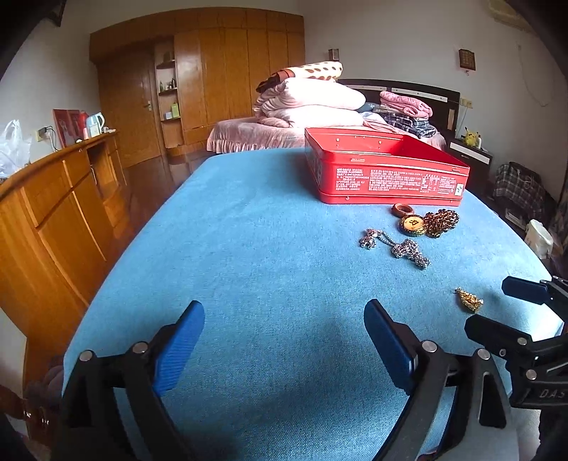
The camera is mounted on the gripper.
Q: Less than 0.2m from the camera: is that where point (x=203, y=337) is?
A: Yes
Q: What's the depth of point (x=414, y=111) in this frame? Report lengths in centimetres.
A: 130.8cm
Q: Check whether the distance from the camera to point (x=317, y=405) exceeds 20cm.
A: No
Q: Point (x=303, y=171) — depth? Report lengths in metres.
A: 0.370m
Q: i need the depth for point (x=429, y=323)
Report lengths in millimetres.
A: 124mm
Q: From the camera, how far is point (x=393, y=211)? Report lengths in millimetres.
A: 245mm
